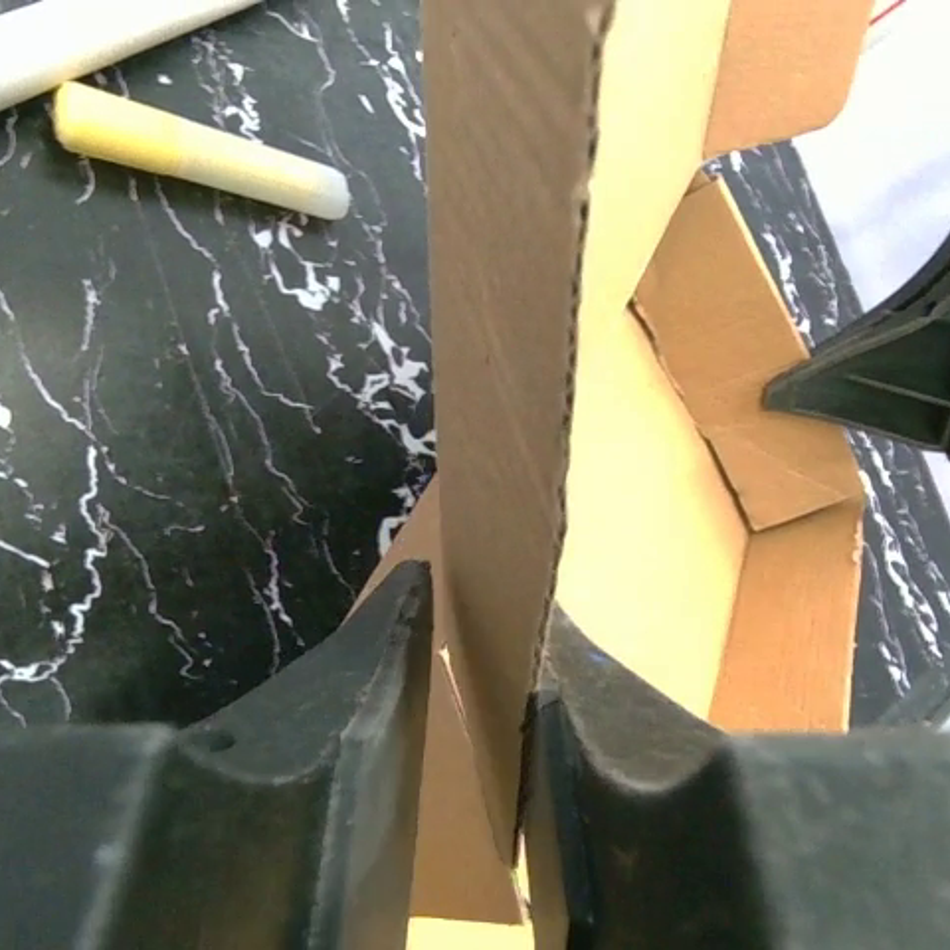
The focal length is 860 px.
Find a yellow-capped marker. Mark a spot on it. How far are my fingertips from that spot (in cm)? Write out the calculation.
Where the fingertips would meet: pixel (465, 585), depth: about 14.9 cm
Yellow-capped marker: pixel (113, 129), depth: about 30.4 cm
Forward = object depth - fingertip depth = 30.4 - 14.9 = 15.5 cm
Right of the fingertips: about -12.8 cm
Down from the fingertips: about -14.4 cm
Total distance = sqrt(forward^2 + right^2 + down^2) = sqrt(15.5^2 + (-12.8)^2 + (-14.4)^2) = 24.7 cm
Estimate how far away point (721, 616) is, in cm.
40.1
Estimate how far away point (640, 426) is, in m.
0.373
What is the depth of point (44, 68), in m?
0.291
